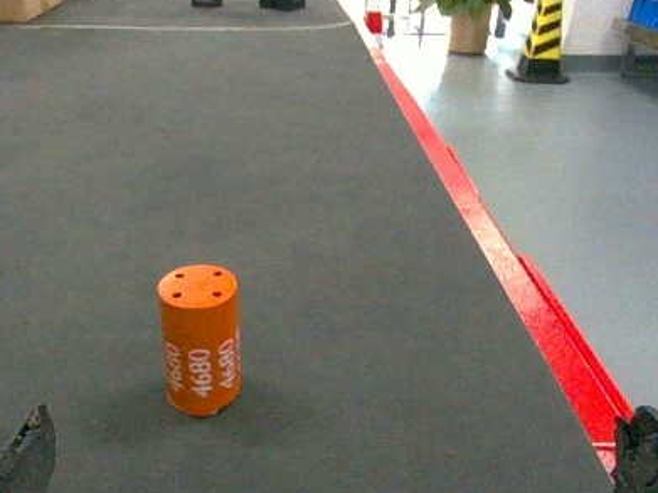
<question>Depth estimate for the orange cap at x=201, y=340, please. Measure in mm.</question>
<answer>Roughly 373 mm.</answer>
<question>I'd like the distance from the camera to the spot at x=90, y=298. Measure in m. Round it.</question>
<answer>Roughly 0.50 m.</answer>
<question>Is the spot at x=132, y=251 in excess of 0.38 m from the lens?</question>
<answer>Yes.</answer>
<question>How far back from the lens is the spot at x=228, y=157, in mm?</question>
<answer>Roughly 784 mm.</answer>
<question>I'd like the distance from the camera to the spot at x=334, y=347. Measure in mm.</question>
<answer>Roughly 467 mm.</answer>
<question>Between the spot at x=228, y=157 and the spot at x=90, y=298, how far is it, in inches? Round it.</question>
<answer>Roughly 13 in.</answer>
